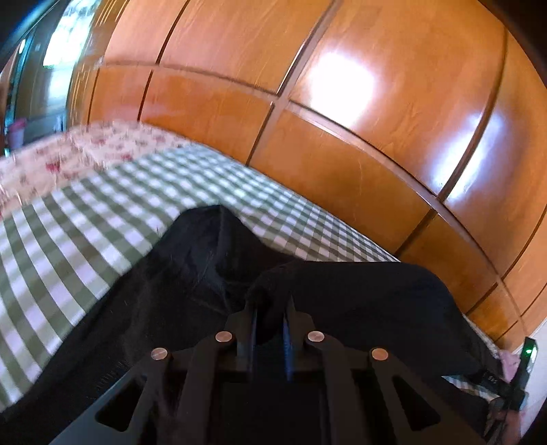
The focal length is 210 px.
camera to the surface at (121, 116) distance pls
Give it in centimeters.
The surface at (121, 116) appears at a camera distance of 44.7 centimeters.

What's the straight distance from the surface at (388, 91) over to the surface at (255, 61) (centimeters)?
The Euclidean distance from the surface at (388, 91) to the surface at (255, 61) measures 26.8 centimeters.

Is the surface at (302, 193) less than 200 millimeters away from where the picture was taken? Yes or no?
no

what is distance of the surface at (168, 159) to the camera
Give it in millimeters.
The distance from the camera to the surface at (168, 159) is 300 millimeters.

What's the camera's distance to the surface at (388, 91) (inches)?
Relative to the camera, the surface at (388, 91) sits at a depth of 10.9 inches.

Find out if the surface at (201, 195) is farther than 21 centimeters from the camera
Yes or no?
yes

